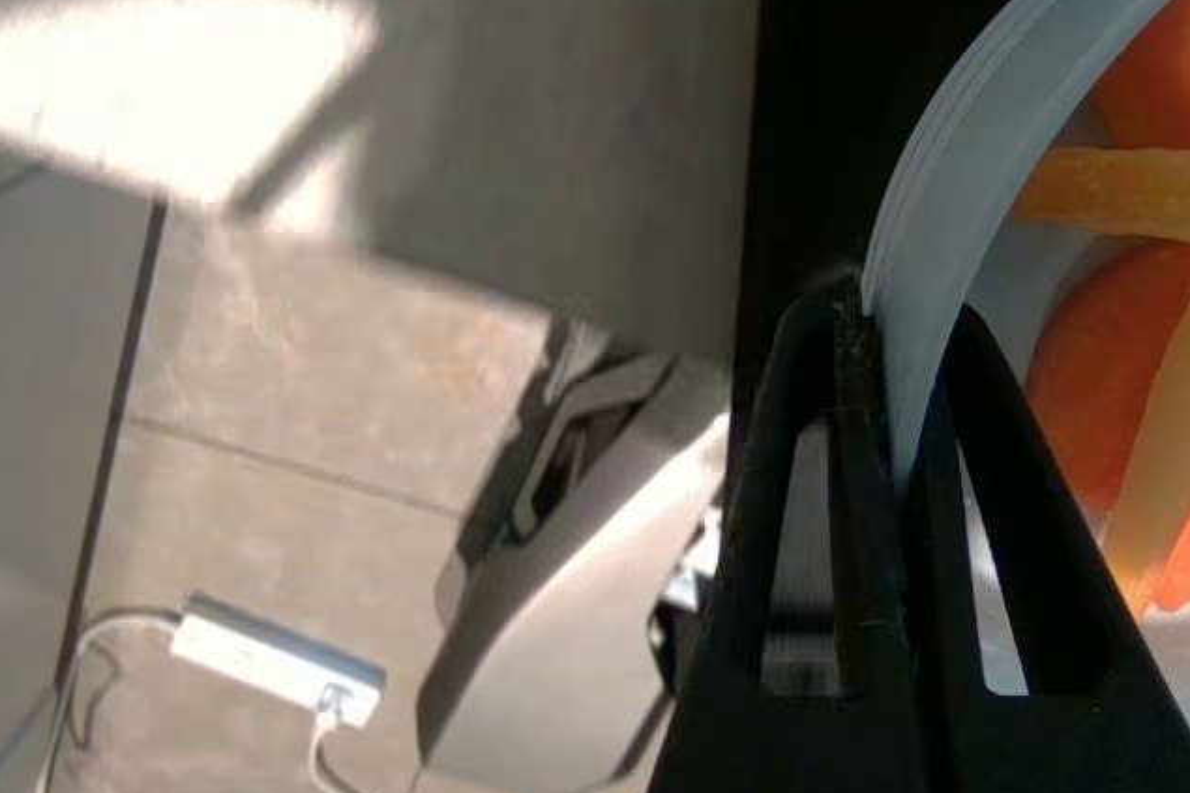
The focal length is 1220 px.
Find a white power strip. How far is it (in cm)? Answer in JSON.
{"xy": [227, 642], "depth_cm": 122.6}
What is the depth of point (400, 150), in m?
0.225
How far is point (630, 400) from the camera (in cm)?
99.4
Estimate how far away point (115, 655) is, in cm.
122.9
